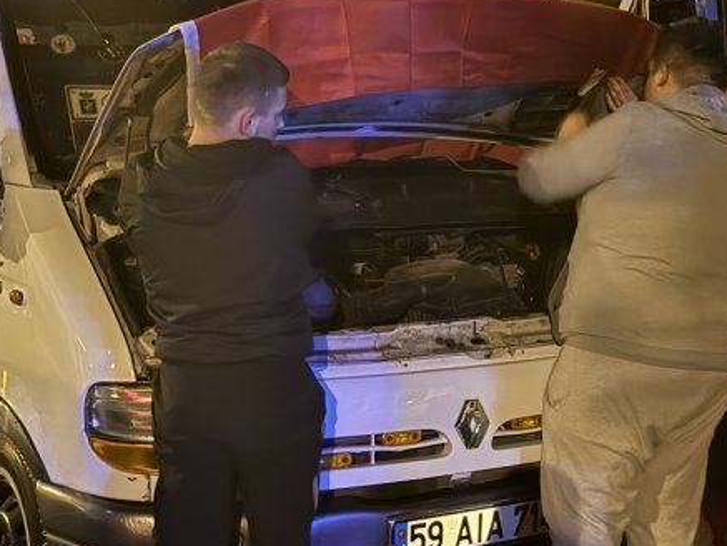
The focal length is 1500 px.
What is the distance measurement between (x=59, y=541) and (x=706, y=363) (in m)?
1.78

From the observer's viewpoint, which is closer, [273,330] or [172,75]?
[273,330]

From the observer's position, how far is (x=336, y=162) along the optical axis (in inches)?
198

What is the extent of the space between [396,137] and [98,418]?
5.07 feet

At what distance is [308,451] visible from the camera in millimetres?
3674

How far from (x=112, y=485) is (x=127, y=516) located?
0.09 m

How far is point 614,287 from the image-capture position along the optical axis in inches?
153

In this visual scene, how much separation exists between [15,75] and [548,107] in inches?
66.9

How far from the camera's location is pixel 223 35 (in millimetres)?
4095

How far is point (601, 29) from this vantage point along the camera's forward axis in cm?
461

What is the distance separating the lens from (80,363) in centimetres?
391

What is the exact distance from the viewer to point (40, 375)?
409 cm

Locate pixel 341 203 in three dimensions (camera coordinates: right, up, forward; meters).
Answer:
(-0.07, 0.23, 4.96)

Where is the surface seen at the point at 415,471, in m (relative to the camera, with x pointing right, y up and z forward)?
(0.14, -0.54, 4.05)

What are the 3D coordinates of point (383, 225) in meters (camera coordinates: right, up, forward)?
(0.07, 0.15, 4.91)

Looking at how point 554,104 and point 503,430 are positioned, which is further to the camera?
point 554,104

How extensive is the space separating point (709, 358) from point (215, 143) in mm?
1412

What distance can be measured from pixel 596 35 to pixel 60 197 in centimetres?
169

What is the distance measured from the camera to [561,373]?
4.01 metres

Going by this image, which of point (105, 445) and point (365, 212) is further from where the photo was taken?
point (365, 212)

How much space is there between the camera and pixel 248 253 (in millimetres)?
3556
